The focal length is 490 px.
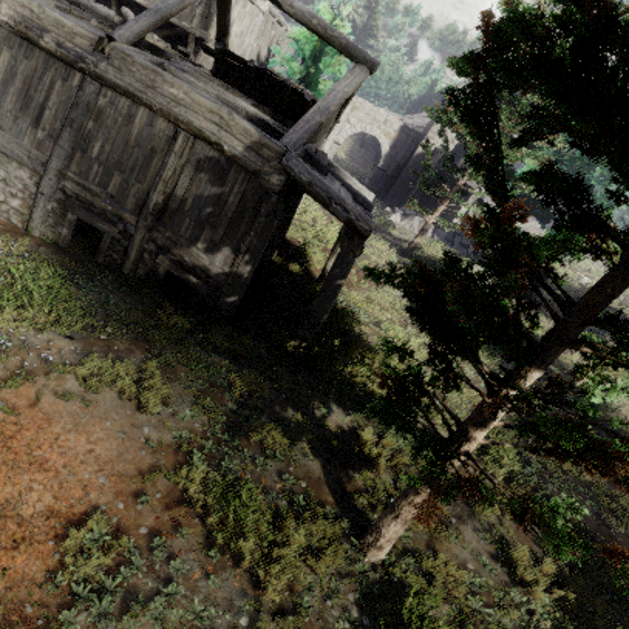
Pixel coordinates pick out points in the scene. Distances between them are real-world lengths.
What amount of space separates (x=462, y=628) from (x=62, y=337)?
24.4 feet

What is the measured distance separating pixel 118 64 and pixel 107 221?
343cm

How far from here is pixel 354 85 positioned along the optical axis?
1282 cm

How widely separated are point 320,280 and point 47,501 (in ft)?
35.5

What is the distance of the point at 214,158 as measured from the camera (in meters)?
10.3

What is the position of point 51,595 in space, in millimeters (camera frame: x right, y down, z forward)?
(-2864, 3032, 5305)

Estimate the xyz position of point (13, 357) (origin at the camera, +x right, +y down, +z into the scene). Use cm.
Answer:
(-441, 62, 686)

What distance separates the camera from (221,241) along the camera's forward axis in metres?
10.9

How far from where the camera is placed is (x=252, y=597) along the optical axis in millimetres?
6391

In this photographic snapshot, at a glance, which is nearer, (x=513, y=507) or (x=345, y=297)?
(x=513, y=507)

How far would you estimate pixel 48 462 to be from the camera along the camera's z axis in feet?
20.7

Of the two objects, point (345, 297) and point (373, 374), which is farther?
point (345, 297)

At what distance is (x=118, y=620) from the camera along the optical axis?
543 centimetres

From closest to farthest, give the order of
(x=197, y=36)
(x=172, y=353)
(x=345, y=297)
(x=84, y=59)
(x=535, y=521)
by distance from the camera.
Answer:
1. (x=535, y=521)
2. (x=172, y=353)
3. (x=84, y=59)
4. (x=345, y=297)
5. (x=197, y=36)

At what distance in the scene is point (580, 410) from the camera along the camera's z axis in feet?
22.6

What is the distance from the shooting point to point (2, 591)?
16.7 feet

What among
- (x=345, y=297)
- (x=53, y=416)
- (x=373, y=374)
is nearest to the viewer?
(x=53, y=416)

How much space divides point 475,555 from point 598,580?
234cm

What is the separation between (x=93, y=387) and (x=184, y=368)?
1.92 m

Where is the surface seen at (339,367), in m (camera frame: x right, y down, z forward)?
(0.50, 1.15, 11.38)

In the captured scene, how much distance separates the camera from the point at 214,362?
951 cm

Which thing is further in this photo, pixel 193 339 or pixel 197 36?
pixel 197 36

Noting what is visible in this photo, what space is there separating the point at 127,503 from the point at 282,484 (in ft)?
8.24
